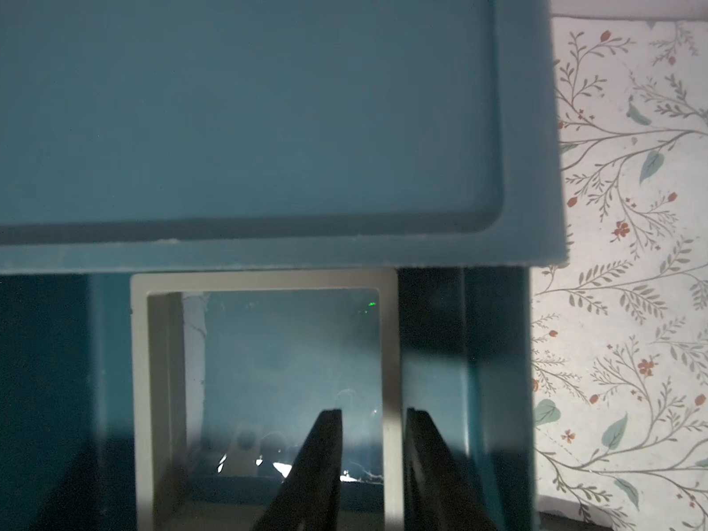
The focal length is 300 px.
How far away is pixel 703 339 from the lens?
0.781 feet

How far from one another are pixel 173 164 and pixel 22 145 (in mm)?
44

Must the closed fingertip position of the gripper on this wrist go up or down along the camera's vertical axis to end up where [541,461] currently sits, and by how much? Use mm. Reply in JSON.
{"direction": "down", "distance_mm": 114}

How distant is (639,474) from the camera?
243 millimetres

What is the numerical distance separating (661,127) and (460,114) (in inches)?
13.03

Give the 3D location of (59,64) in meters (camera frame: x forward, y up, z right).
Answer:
(0.079, 0.048, -0.075)

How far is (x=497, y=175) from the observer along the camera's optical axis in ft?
0.20

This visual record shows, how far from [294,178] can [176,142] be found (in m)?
0.03

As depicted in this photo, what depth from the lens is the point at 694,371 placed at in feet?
0.78

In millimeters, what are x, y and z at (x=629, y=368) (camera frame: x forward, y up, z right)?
(247, -85, 244)

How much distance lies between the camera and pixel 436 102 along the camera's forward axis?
0.06 meters

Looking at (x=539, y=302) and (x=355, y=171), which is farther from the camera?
(x=539, y=302)

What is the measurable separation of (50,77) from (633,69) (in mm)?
401

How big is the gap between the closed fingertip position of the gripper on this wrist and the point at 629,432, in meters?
0.29

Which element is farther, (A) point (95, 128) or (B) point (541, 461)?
(B) point (541, 461)

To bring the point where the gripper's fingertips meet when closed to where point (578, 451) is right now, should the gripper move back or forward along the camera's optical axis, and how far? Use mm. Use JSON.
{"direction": "forward", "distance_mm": 156}

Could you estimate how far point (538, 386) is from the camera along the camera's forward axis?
0.851 feet

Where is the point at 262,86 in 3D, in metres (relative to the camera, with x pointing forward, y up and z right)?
(0.069, 0.038, -0.021)

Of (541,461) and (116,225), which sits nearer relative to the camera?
(116,225)

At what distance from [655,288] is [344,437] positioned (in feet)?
1.01

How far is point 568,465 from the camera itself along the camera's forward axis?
0.828 ft

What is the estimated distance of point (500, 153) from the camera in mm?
59

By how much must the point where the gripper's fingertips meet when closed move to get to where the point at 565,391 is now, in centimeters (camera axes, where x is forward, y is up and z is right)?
(15.9, -5.6, 18.3)

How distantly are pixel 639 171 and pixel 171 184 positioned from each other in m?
0.36

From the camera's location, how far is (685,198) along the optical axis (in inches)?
9.60
